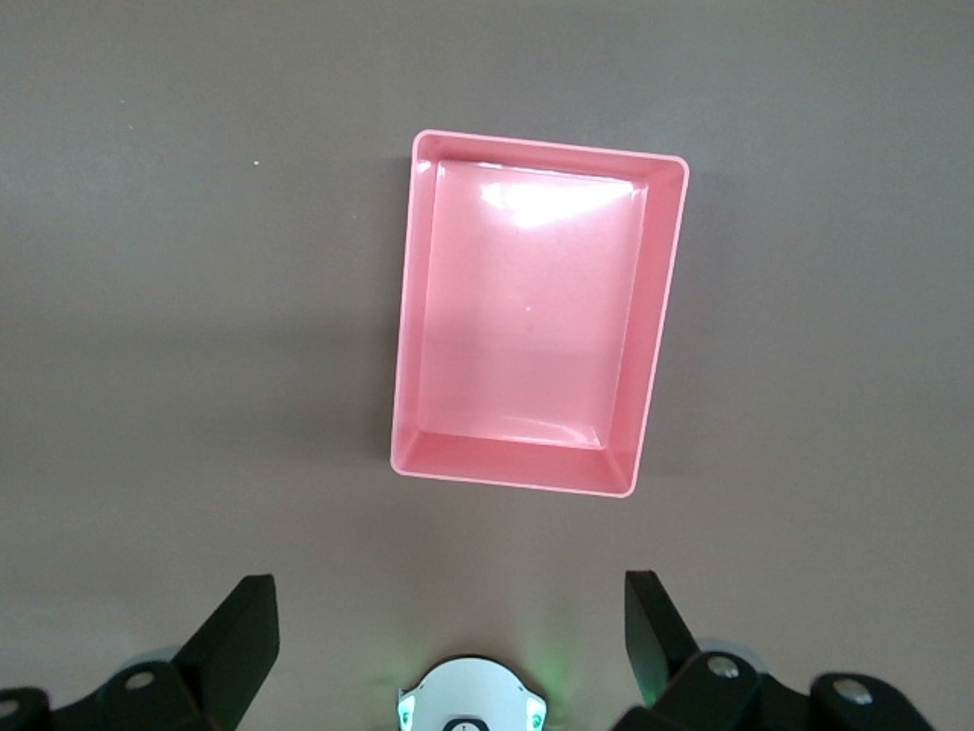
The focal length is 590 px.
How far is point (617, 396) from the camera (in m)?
0.654
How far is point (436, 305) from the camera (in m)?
0.641
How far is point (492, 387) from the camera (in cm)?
66.0
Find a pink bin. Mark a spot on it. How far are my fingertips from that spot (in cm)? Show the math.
Where the fingertips would meet: pixel (451, 582), depth ≈ 16.4 cm
Pink bin: pixel (542, 244), depth ≈ 62.0 cm
Forward = object depth - fingertip depth = 62.0 - 16.4 = 45.6 cm
Right of the fingertips ≈ 6.5 cm
Down from the fingertips ≈ -19.0 cm
Total distance = √(forward² + right² + down²) = √(45.6² + 6.5² + (-19.0)²) = 49.8 cm
